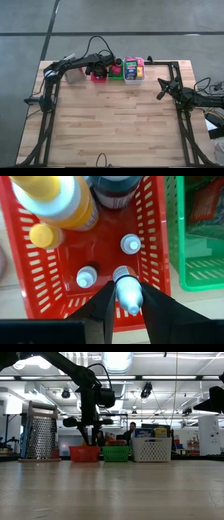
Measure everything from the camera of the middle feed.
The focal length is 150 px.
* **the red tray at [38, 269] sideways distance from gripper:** 75 mm left
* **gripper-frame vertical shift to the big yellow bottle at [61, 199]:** 58 mm up
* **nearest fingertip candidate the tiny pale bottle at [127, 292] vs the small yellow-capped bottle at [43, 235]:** the tiny pale bottle
